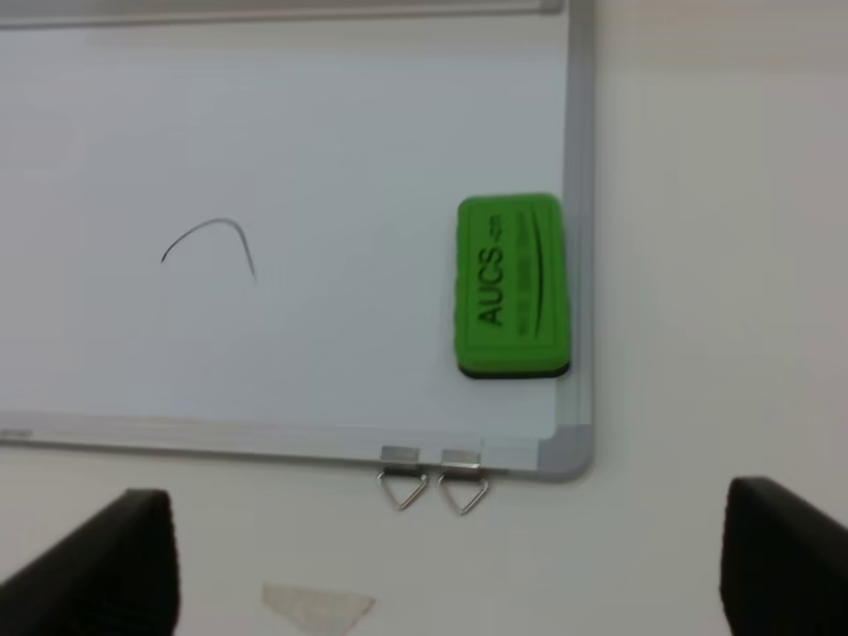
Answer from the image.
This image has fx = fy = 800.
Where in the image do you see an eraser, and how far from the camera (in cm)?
x=513, y=284, 43.3 centimeters
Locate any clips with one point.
x=461, y=459
